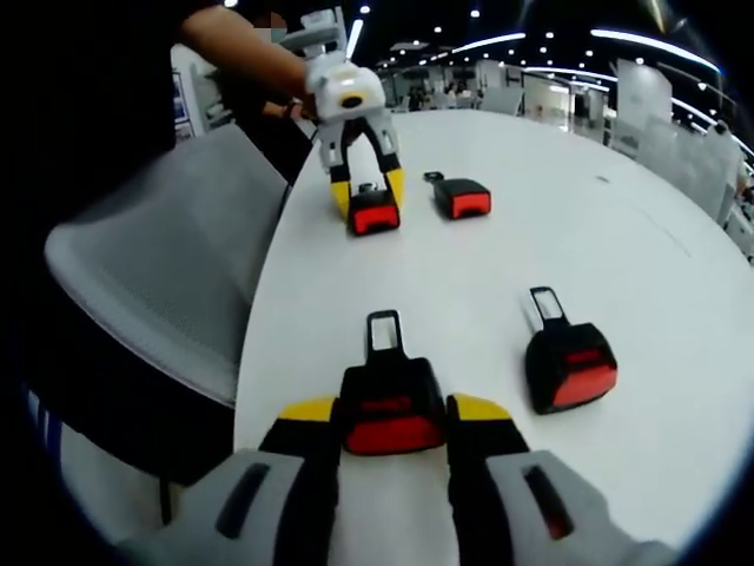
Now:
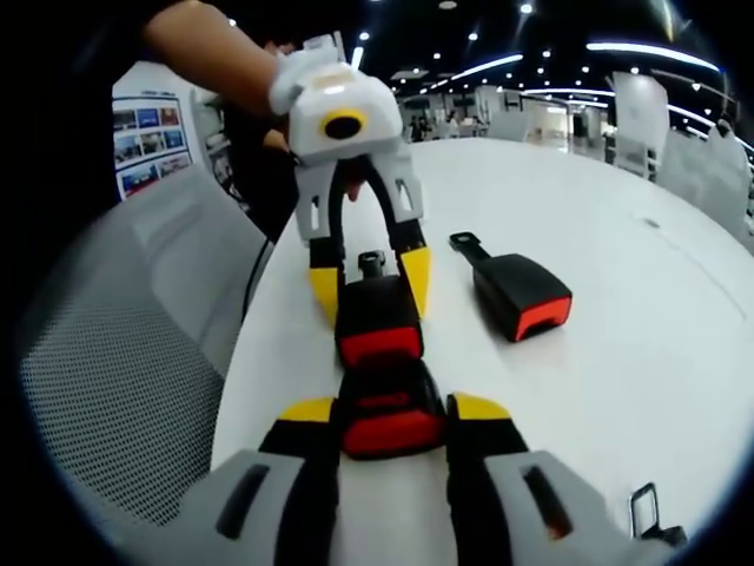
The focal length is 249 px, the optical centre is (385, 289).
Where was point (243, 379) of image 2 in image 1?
[279, 252]
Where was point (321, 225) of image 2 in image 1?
[336, 159]
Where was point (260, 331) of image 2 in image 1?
[290, 229]
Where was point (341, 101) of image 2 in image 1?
[351, 88]
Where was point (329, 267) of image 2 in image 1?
[343, 181]
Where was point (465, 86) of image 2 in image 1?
[466, 59]
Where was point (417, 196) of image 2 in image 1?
[395, 139]
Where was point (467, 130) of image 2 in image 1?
[465, 102]
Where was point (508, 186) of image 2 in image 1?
[481, 147]
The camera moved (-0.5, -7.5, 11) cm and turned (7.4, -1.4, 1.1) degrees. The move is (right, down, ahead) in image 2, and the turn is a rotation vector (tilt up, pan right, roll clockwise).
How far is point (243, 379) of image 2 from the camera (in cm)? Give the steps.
Match in image 1: (279, 252)
Lens distortion: too large to triangulate
Depth ≈ 16.0 cm
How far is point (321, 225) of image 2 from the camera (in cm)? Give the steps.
Match in image 1: (336, 159)
Lens distortion: too large to triangulate
Depth ≈ 17.3 cm
